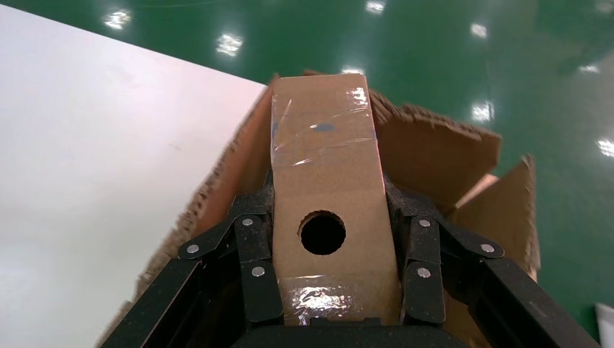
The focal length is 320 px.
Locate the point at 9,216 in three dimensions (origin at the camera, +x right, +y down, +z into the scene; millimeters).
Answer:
(-437, 57, 457)

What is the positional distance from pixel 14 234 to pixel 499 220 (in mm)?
639

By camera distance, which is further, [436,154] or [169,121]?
[169,121]

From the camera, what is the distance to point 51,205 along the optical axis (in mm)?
474

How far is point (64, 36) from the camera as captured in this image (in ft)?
2.120

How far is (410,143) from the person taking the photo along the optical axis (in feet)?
1.295

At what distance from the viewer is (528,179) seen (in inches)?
12.83

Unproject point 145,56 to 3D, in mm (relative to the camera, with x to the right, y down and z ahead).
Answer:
(-331, -246, 636)

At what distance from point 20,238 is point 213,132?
0.316 metres

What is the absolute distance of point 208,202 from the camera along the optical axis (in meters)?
0.289

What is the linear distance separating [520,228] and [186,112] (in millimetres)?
535

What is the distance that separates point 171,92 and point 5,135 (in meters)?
0.271

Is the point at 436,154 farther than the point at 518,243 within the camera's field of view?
Yes

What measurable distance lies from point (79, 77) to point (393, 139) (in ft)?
1.944

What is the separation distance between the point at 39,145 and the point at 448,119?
62.8 cm

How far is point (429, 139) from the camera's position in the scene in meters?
0.380

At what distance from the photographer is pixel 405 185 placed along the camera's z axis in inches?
18.07

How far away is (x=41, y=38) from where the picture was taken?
0.637 metres

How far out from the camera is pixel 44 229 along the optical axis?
0.455 m

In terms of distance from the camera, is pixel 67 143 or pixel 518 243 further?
pixel 67 143

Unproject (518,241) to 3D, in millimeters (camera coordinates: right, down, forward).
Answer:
(198, 60, 296)

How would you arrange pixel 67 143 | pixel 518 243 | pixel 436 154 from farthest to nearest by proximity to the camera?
pixel 67 143, pixel 436 154, pixel 518 243

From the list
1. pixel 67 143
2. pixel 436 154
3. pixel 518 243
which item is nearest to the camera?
pixel 518 243
